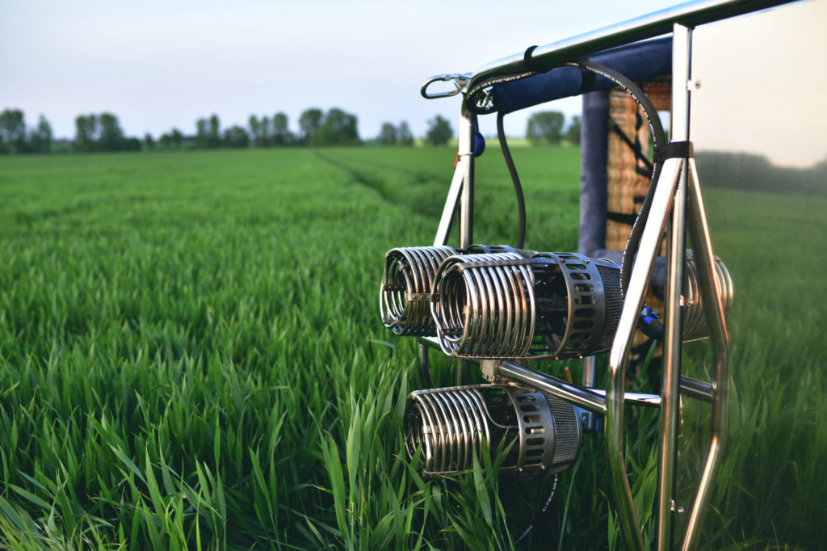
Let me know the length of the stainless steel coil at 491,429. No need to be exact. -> I make the stainless steel coil at 491,429 about 0.4 meters.
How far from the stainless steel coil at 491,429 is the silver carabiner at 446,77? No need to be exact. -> Roughly 1.0 meters in a straight line.
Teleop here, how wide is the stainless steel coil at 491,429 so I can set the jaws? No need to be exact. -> Around 0.2 meters, I'd say.
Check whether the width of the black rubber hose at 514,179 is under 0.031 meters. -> Yes
